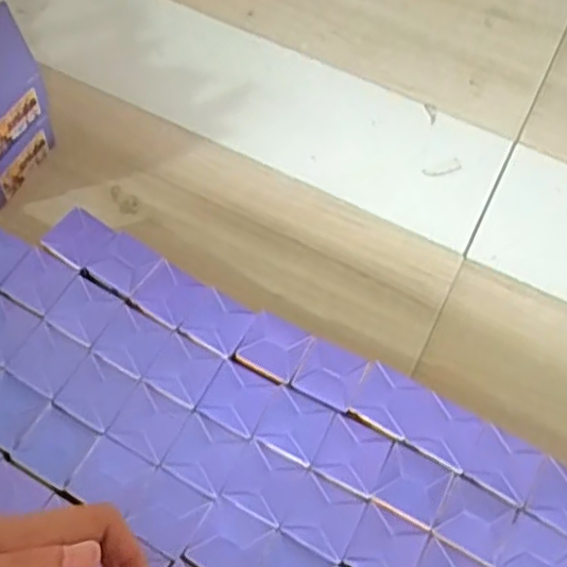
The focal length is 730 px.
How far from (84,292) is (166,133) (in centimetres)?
29.6

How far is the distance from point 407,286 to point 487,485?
24.9cm

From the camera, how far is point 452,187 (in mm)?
920

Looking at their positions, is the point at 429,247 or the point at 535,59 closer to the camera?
the point at 429,247

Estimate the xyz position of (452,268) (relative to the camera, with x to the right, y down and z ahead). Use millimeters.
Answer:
(200, -19, 867)

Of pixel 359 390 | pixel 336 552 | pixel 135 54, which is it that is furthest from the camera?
pixel 135 54

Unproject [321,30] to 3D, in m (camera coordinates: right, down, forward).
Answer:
(0.055, -0.372, 1.056)

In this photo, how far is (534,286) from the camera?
0.871m

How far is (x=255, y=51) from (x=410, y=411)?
1.927ft

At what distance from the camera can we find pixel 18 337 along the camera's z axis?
28.34 inches

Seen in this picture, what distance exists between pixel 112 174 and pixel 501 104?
0.538m

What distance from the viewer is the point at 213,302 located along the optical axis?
748 mm

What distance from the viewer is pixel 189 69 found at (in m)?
1.021

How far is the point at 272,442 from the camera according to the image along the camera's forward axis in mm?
683

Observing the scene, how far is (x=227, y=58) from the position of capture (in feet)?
3.393

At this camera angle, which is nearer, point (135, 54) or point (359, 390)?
point (359, 390)

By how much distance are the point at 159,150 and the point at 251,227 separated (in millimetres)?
165

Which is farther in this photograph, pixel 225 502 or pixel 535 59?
pixel 535 59

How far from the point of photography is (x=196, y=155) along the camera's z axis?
0.926 meters

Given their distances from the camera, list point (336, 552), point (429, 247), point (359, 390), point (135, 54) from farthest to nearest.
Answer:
point (135, 54)
point (429, 247)
point (359, 390)
point (336, 552)

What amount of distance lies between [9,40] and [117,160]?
205 mm

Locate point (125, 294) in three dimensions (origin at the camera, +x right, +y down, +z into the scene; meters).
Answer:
(-0.164, 0.011, 0.747)

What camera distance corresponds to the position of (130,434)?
67.7cm
